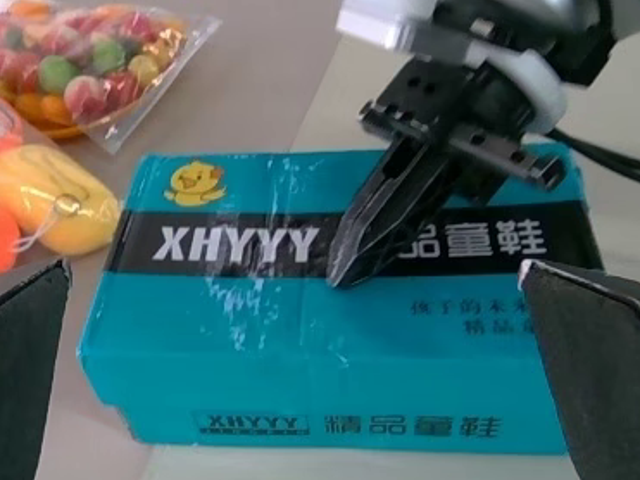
The camera sees the spot at pixel 185,437 at a depth of 0.322 meters.
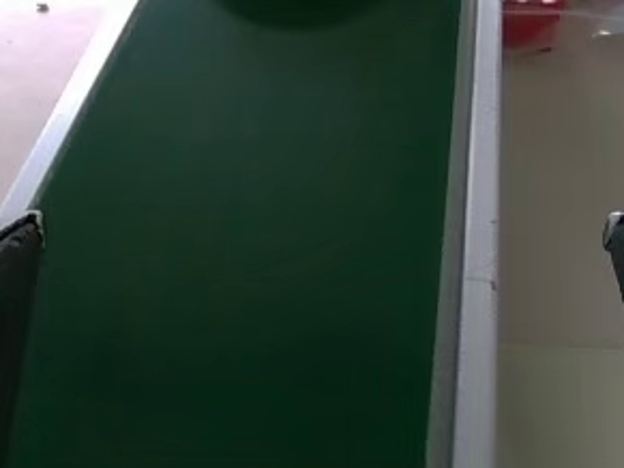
The camera sees the spot at pixel 453,293 at a depth of 0.137 meters.
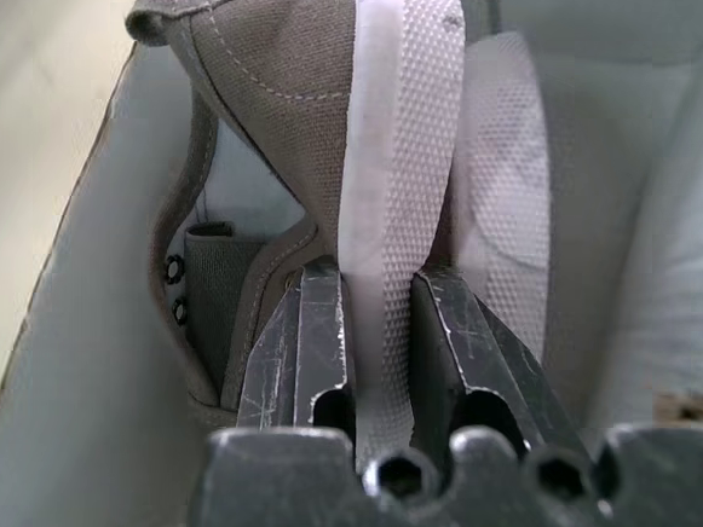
The camera sees the spot at pixel 437,106 at a depth of 0.086 meters.
